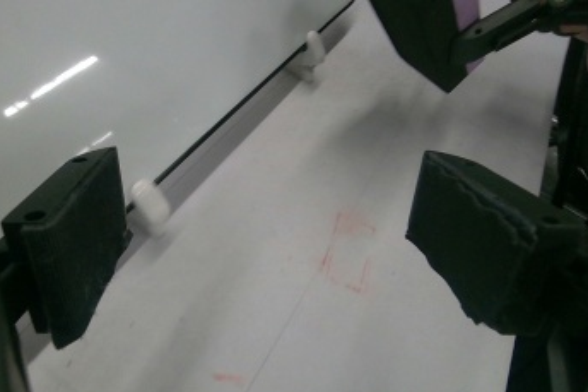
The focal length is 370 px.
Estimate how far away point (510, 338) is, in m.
0.200
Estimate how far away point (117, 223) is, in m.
0.095
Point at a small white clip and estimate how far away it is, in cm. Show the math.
Position in the image: (149, 214)
Endpoints: (134, 207), (170, 207)
Span in pixels = 170 - 134 = 36 px
Physical span ~ 1.6 cm
Distance = focal length * physical span / span in pixels = 370 * 1.6 / 36 = 16.4 cm
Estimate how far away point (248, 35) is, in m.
0.217
